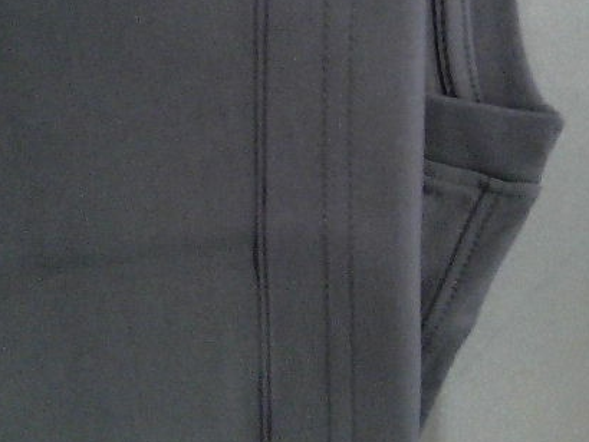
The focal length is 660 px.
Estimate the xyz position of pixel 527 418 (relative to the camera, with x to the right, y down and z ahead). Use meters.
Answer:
(0.064, 0.054, 0.185)

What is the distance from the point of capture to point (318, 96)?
0.535 ft

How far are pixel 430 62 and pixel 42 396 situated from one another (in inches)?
4.96

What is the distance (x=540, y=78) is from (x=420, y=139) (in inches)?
1.57

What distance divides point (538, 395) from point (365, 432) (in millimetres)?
52

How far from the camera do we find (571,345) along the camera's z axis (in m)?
0.186

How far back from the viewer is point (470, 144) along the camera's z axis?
0.171m

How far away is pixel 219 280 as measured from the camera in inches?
6.47

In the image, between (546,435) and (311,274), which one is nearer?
(311,274)

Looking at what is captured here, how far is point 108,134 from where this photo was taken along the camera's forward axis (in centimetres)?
15.7

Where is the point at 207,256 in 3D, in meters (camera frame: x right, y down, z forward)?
(-0.021, 0.009, 0.164)

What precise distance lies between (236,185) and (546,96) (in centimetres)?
8.7

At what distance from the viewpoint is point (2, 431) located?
0.520ft

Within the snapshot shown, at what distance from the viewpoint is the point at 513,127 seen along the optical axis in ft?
0.561

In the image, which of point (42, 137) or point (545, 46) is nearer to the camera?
point (42, 137)

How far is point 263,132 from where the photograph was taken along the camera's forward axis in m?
0.162

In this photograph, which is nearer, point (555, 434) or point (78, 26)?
point (78, 26)

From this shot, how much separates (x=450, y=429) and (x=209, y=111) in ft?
0.347

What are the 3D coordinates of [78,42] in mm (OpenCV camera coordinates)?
(-50, -42, 153)

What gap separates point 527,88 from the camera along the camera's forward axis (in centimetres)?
17.2

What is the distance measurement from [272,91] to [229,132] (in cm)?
1.5
